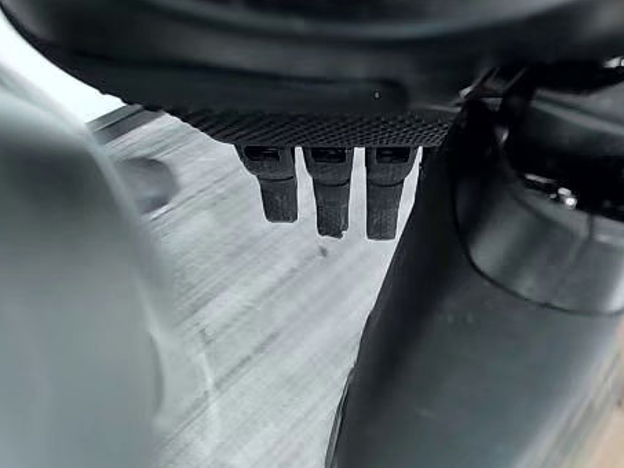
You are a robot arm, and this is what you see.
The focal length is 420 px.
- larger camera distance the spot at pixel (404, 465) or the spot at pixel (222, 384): spot at pixel (222, 384)
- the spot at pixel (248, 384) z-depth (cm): 61.5
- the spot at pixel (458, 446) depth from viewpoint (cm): 7.1
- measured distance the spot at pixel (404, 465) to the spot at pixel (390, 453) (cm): 0.3
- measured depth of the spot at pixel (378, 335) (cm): 7.6
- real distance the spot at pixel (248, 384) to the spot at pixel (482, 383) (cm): 59.3
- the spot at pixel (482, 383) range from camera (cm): 6.4
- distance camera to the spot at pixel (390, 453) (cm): 7.7
